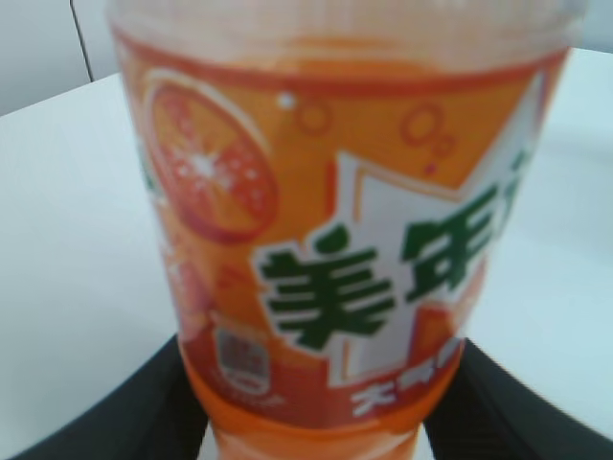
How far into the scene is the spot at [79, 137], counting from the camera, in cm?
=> Maybe 37cm.
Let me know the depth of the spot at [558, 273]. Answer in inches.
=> About 10in.
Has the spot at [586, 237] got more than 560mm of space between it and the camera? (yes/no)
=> No
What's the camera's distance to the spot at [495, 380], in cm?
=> I'd estimate 9cm.
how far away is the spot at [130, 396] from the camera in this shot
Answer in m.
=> The depth is 0.08m.
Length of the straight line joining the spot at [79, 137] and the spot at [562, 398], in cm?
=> Roughly 36cm.
